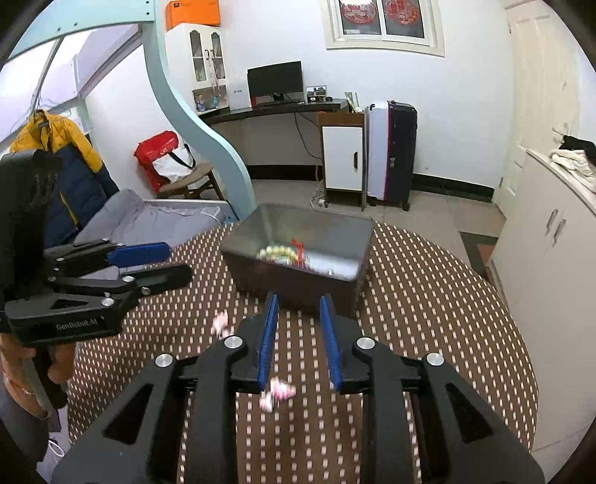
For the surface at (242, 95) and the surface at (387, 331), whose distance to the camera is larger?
the surface at (242, 95)
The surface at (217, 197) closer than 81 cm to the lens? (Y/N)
N
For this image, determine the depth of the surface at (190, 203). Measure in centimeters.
approx. 89.1 cm
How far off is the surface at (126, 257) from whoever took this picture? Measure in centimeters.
approx. 15.5 cm
